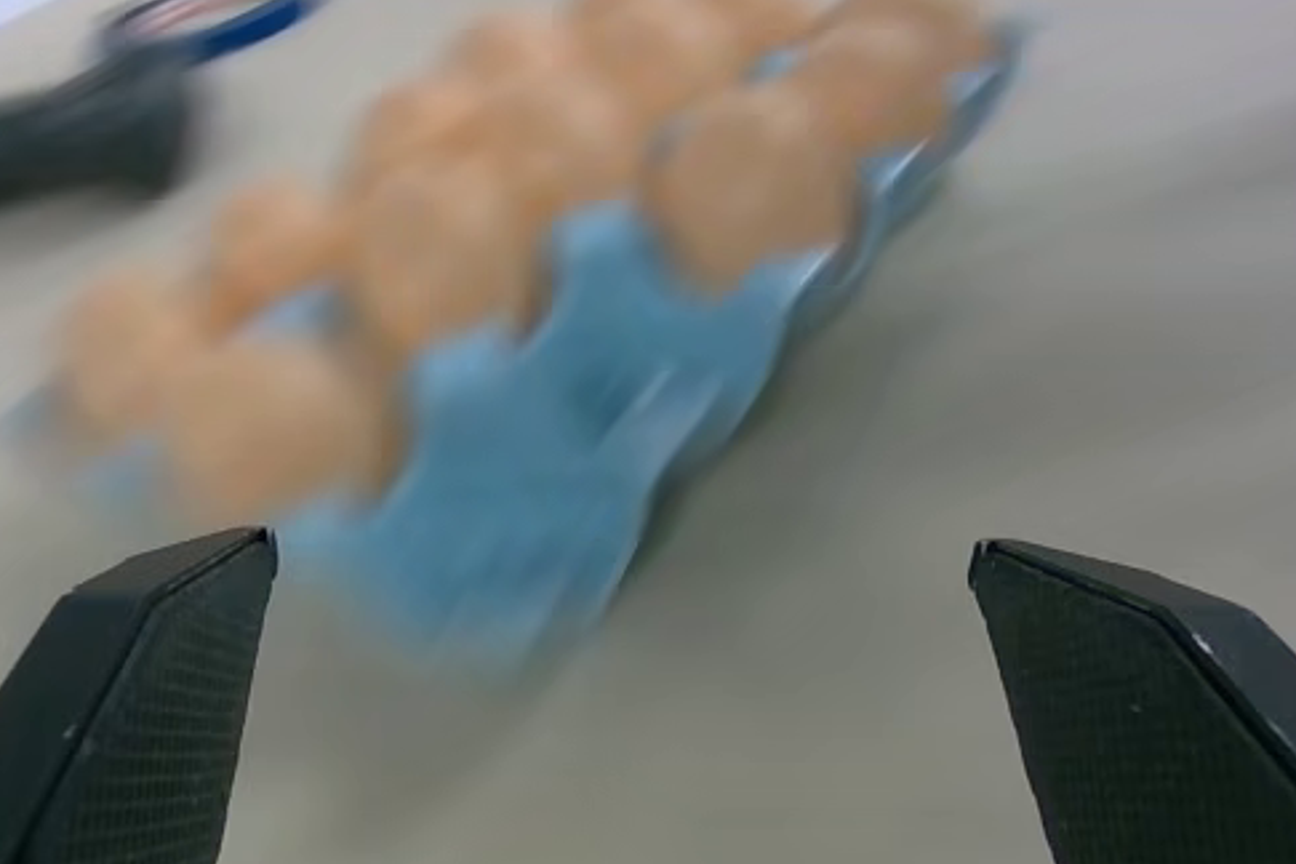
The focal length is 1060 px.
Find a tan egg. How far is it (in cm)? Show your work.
Location: (750, 190)
Opposite edges: (663, 228), (828, 145)
Size in pixels = sqrt((828 - 663)^2 + (228 - 145)^2) = 185 px
Physical size ≈ 4.1 cm
Distance = focal length * physical size / size in pixels = 1060 * 4.1 / 185 = 23.5 cm
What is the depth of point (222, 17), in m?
0.58
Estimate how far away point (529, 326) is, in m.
0.21
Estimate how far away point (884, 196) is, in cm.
23.4
